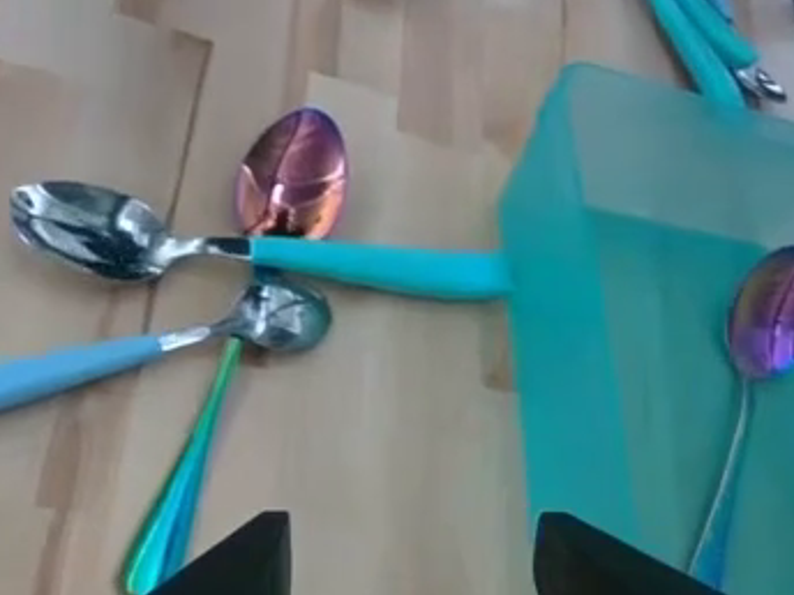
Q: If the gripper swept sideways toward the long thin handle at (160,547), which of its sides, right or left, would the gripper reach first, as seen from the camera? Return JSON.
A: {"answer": "right"}
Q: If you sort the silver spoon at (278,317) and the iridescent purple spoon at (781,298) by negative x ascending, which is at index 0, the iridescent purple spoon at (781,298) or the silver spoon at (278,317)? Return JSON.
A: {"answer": "the iridescent purple spoon"}
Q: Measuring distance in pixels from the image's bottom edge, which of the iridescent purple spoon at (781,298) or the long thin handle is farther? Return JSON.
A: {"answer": "the iridescent purple spoon"}
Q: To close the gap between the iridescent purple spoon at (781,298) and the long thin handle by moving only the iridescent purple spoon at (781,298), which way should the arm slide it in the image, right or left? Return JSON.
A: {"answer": "left"}
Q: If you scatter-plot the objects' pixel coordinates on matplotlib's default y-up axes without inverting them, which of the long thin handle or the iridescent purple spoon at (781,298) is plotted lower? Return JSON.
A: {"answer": "the iridescent purple spoon"}
